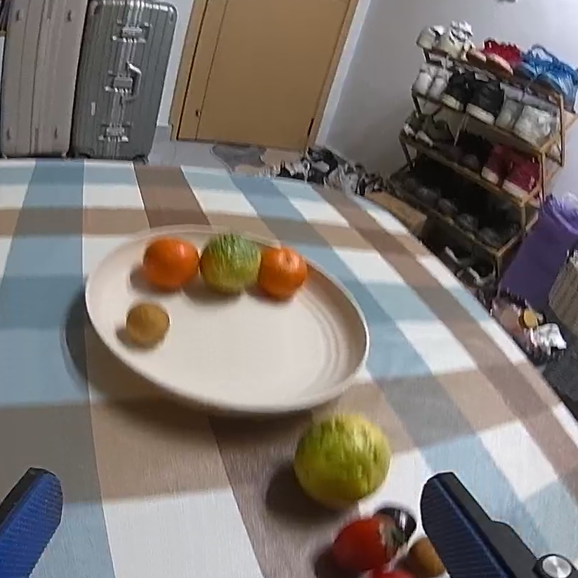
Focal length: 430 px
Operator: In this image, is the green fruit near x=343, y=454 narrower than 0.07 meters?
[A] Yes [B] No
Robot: [A]
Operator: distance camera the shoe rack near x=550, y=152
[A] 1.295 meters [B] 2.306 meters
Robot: [A]
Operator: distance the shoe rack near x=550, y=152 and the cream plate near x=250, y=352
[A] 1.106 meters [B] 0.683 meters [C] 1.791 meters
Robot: [C]
